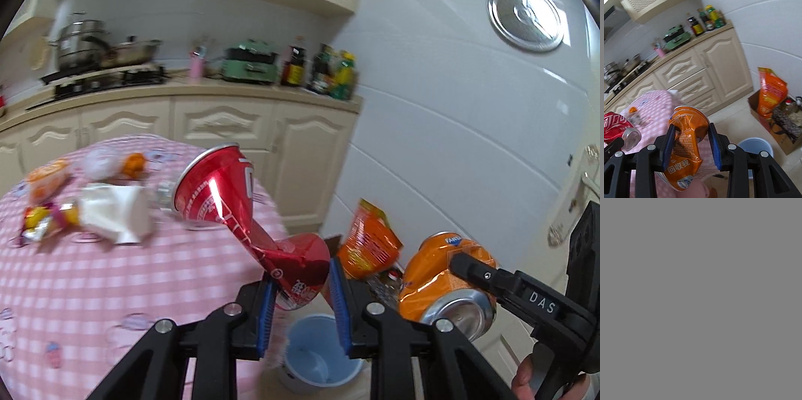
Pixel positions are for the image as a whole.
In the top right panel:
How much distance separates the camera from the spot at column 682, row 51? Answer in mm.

848mm

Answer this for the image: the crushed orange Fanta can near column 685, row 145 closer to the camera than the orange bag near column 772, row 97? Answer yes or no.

yes

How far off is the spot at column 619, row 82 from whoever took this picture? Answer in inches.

37.8in

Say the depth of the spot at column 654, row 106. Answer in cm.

39.7cm

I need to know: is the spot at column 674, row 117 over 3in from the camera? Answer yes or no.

yes

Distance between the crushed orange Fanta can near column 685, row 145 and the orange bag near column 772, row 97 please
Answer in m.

0.813m

